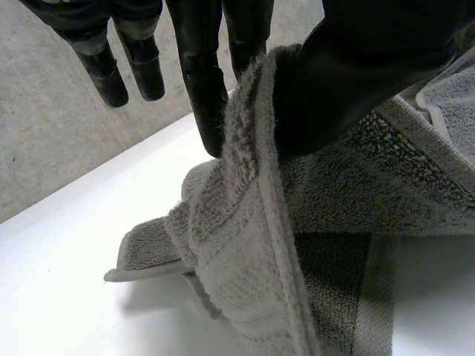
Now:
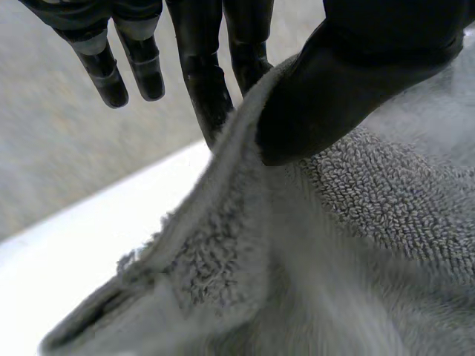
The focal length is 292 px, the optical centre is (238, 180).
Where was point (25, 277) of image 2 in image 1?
out of view
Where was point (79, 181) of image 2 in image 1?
out of view
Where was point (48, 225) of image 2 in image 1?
out of view
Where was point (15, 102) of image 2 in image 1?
out of view
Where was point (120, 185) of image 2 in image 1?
[15, 218]
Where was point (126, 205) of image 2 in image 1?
[13, 240]
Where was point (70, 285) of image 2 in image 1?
out of view
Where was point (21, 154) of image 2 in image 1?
out of view
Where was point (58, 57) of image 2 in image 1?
out of view
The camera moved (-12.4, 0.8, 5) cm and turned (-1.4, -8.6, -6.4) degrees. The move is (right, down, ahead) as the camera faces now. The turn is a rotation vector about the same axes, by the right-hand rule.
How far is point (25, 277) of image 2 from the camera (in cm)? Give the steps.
Match in image 1: out of view, so can't triangulate
Depth by eye: about 39.8 cm
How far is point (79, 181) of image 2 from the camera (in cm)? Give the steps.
Match in image 1: out of view, so can't triangulate
Depth by eye: about 59.6 cm
